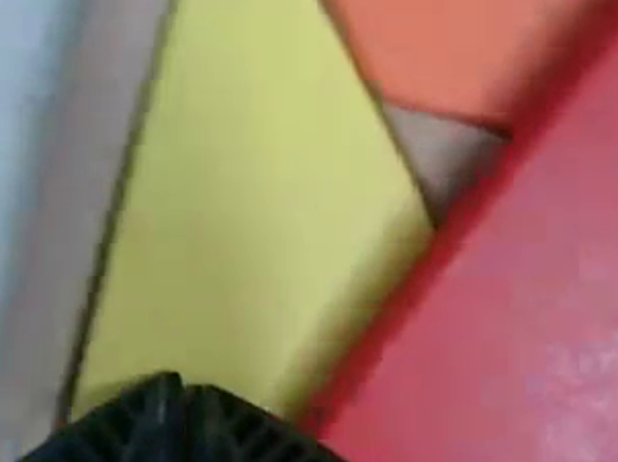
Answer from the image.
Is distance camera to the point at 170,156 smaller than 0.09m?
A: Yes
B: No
B
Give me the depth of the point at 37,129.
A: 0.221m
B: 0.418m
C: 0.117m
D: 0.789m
C
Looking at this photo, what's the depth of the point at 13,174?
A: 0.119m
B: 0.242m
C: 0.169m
A
